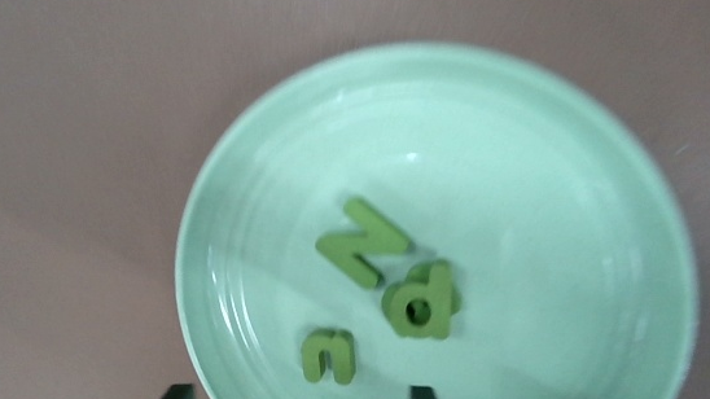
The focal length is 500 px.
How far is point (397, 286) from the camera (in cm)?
20.9
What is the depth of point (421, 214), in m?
0.210
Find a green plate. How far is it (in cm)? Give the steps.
Location: (586, 176)
Edges: (182, 330), (683, 220)
Size in the image = √((683 − 182)² + (330 − 220)²) = 513 px
Physical size ≈ 19.9 cm
Depth = focal length × physical size ÷ size in the image = 500 × 19.9 ÷ 513 = 19.4 cm
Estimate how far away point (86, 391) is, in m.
0.285
